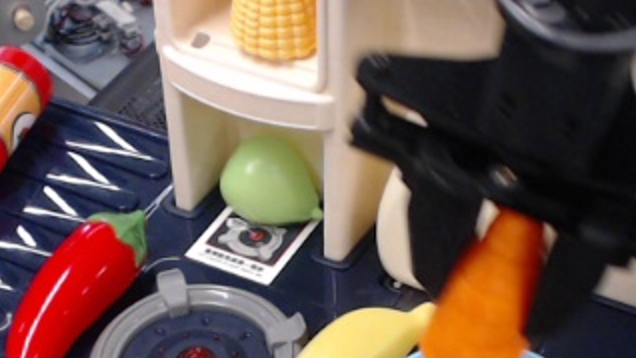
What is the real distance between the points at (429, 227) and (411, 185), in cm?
1.5
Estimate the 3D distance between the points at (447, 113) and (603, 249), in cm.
5.3
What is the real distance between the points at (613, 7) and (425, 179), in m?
0.076
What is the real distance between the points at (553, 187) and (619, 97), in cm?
2.9
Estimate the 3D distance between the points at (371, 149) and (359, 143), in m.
0.004
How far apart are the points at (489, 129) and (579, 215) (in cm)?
3.5
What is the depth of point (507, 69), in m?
0.288
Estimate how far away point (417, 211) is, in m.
0.332
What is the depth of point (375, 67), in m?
0.318
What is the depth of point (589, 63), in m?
0.277
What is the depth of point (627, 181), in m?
0.301
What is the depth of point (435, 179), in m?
0.320
